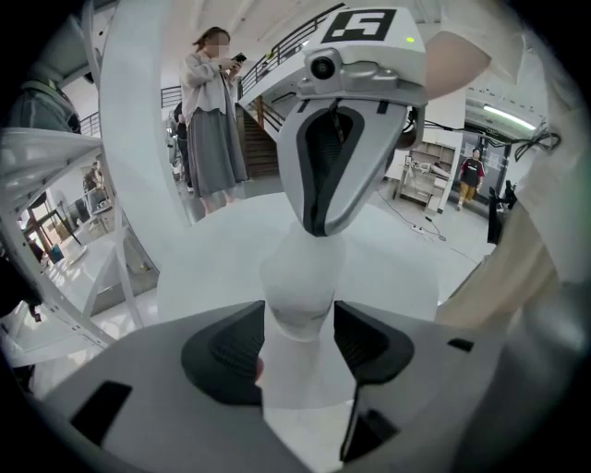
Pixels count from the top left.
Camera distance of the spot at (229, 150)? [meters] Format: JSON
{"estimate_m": 0.833}
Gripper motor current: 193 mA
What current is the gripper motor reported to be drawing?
The gripper motor is reported to be drawing 193 mA.
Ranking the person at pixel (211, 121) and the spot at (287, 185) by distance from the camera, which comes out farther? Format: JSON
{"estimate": "person at pixel (211, 121)"}
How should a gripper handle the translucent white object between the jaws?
Close the jaws gently and evenly around its sides, then lift it slowly while keeping it upright.
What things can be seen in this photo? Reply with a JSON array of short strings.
["grey and black gripper jaws", "translucent white object", "white round table", "second gripper device with a camera and a black-and-white marker", "people", "white shelving", "staircase with railing", "ceiling light", "cables"]
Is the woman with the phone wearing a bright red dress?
No, her skirt is grey.
